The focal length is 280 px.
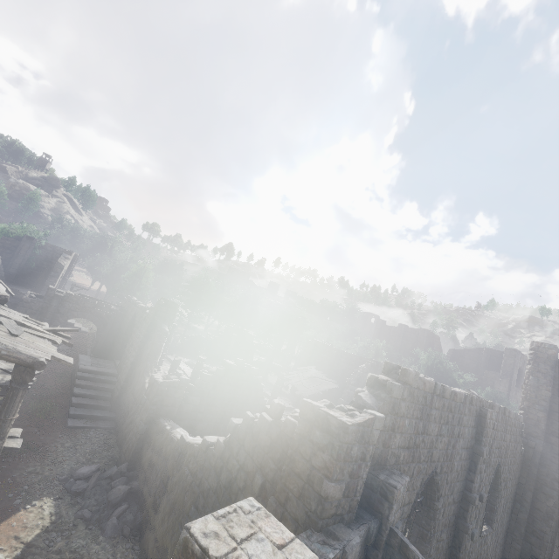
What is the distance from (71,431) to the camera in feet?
47.0

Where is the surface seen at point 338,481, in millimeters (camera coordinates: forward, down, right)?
(5531, 4002, 1167)

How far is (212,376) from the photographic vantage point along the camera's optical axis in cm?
1480

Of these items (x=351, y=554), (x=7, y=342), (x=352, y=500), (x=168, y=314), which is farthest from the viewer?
(x=168, y=314)

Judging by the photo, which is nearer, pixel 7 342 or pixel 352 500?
pixel 352 500

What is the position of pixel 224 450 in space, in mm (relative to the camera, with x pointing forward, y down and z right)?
(8617, 5265, -1710)

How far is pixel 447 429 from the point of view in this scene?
9.66 m

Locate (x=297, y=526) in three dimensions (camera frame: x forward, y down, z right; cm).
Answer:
(560, 494, 36)

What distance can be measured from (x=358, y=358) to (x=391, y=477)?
73.6 ft

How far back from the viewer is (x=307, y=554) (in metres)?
3.62

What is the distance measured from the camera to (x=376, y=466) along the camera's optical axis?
275 inches

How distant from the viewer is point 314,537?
5.13 meters

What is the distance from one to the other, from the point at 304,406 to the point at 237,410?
10.9 meters

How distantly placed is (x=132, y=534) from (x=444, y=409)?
11893mm

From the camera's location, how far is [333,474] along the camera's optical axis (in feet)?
17.9

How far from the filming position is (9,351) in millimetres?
8125

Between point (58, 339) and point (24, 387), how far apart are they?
107 inches

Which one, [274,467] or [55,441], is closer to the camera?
[274,467]

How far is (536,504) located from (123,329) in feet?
99.0

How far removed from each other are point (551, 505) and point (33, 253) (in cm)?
5302

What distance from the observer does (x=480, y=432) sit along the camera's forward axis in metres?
11.4

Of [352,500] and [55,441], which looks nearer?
[352,500]

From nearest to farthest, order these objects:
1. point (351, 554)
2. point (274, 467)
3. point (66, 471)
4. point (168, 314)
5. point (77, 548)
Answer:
point (351, 554) < point (274, 467) < point (77, 548) < point (66, 471) < point (168, 314)
